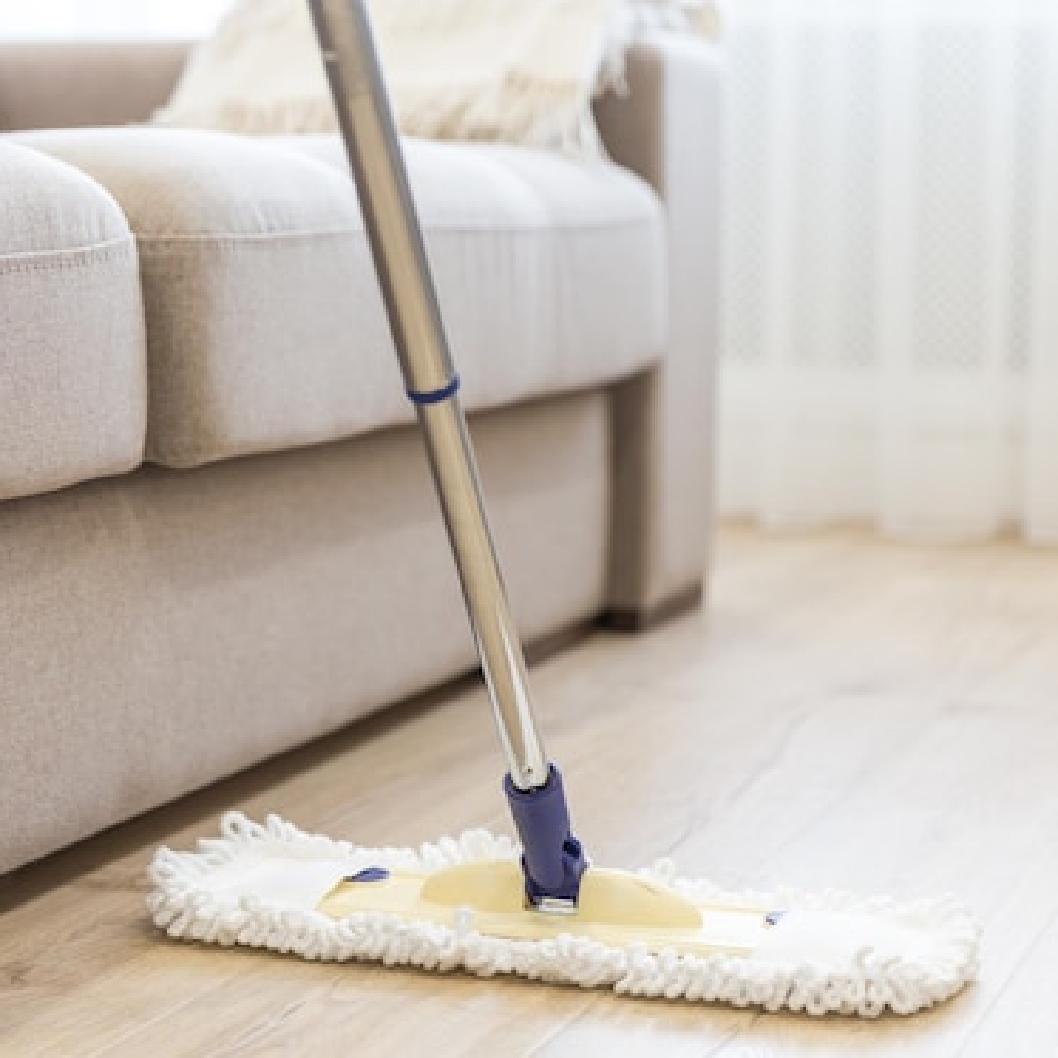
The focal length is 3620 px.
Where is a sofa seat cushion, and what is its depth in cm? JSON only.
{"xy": [319, 290], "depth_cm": 284.1}
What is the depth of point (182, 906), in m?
2.57
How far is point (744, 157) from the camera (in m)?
4.37
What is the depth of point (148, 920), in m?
2.60
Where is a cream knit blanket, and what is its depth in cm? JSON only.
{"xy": [424, 58], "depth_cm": 350.7}
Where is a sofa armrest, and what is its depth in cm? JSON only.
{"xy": [687, 370], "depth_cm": 365.1}
